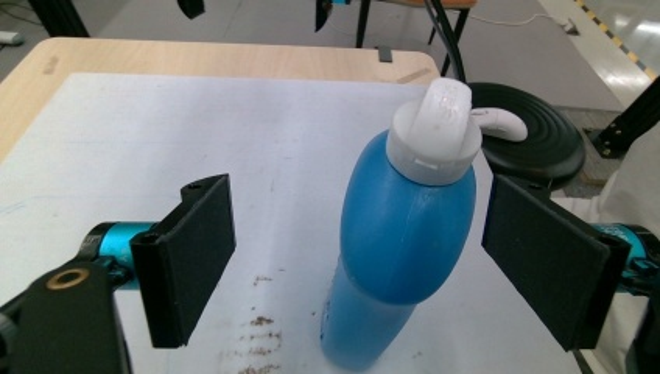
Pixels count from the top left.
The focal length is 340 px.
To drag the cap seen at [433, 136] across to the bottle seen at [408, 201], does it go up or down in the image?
down
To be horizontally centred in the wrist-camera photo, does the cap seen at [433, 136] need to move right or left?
left
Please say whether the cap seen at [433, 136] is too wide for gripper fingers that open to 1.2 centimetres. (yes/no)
yes
